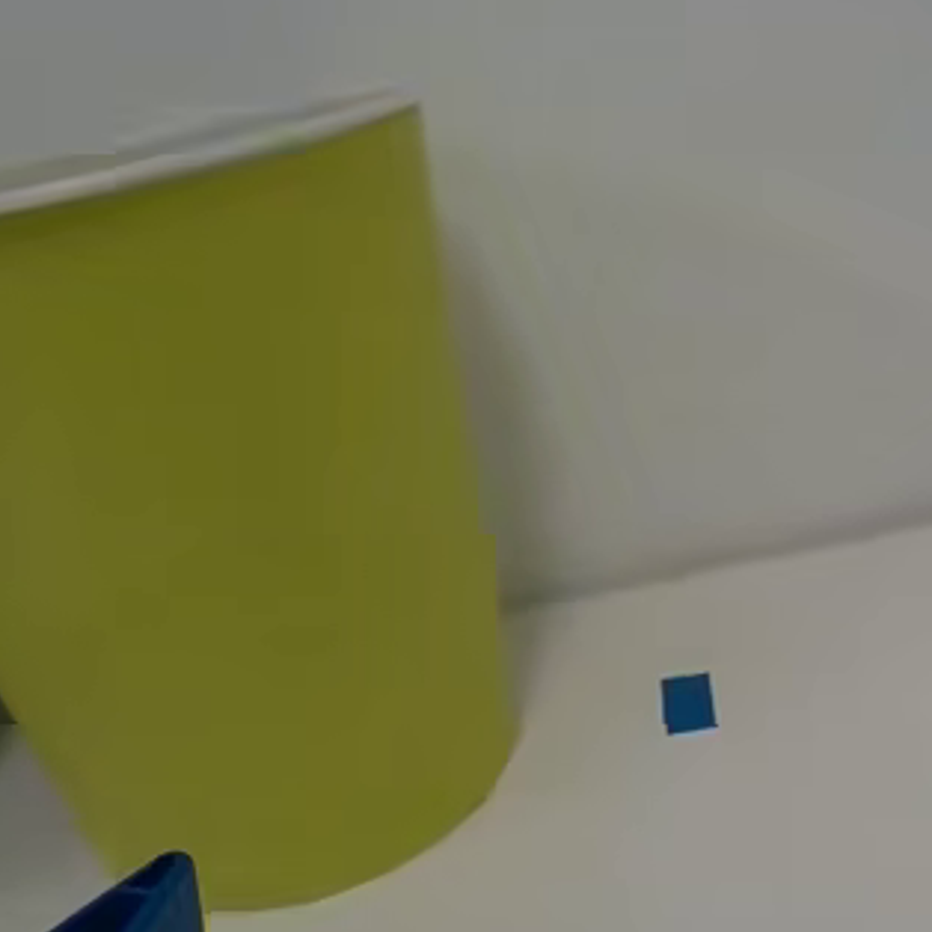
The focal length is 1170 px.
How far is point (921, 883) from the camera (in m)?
0.34
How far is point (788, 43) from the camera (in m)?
0.44
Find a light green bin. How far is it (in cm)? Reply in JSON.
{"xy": [206, 506], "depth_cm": 31.1}
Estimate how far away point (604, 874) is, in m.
0.36
